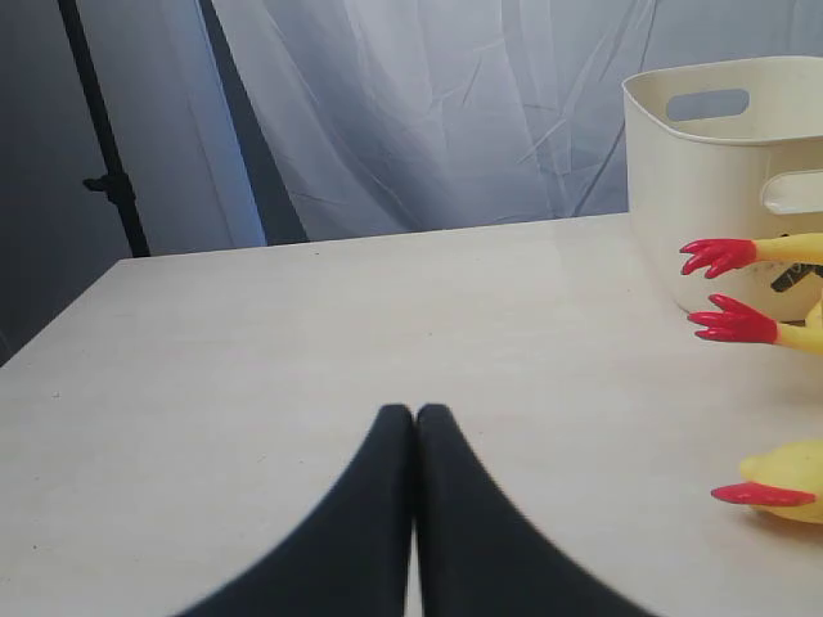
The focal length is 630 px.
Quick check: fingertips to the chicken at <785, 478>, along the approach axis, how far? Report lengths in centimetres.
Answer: The chicken at <785, 478>: 14.6cm.
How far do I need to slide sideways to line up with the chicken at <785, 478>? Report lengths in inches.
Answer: Roughly 6.8in to the right.
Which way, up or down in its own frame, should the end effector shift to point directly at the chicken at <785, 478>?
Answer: Move the gripper down.
